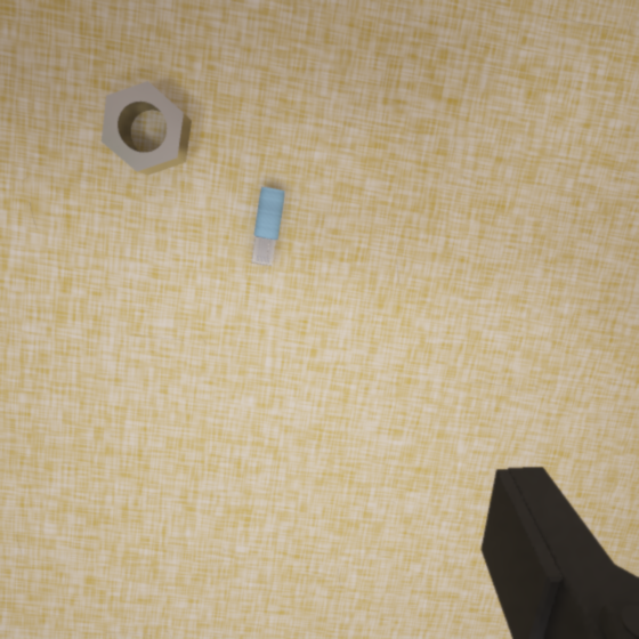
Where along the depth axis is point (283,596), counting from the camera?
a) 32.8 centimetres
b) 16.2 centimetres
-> a
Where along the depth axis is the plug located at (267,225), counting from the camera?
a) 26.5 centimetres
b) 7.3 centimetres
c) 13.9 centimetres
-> a
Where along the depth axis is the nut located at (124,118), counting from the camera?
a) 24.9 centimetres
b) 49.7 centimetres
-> a
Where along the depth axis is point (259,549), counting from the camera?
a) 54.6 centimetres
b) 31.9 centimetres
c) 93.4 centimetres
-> b
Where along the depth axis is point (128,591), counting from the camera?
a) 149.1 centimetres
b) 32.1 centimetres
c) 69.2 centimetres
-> b
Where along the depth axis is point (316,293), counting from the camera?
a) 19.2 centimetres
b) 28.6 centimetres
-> b
